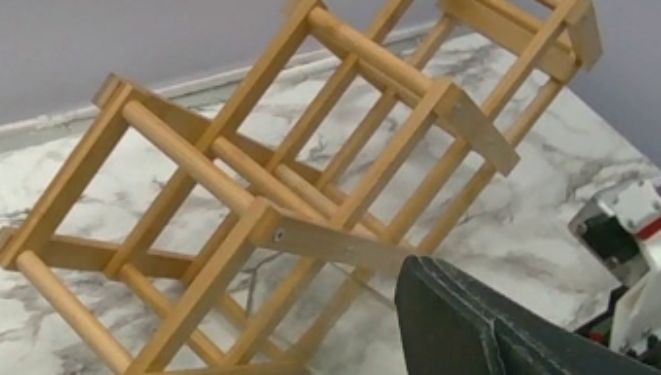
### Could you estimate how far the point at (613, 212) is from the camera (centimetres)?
39.5 cm.

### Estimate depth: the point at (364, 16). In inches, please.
36.2 in.

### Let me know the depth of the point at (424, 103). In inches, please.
19.3 in.

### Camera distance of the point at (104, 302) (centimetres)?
60.6 cm.

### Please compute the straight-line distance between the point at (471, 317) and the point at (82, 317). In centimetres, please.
34.8 cm.

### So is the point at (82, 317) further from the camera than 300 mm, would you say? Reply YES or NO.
YES.

